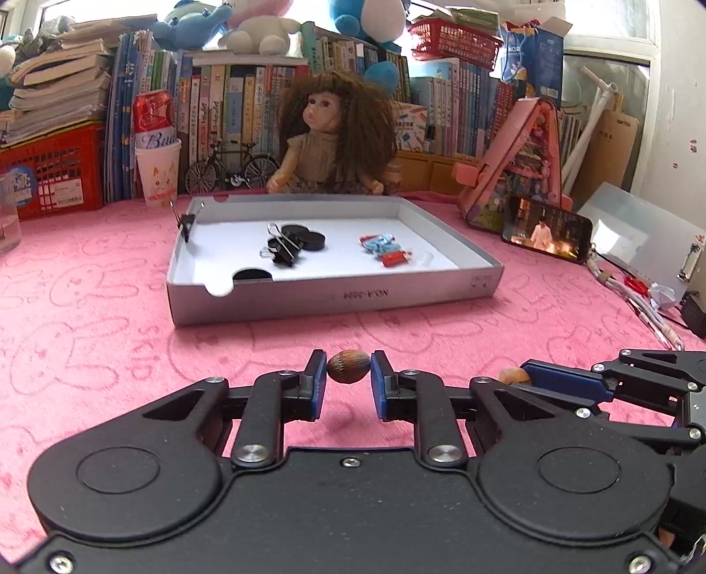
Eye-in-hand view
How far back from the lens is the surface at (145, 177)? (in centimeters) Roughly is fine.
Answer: 41
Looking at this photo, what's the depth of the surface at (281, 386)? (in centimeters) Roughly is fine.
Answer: 9
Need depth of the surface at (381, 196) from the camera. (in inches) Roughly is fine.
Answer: 19
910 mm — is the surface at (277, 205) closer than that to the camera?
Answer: Yes.
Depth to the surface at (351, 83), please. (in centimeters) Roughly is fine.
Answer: 42
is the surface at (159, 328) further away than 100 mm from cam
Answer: Yes.
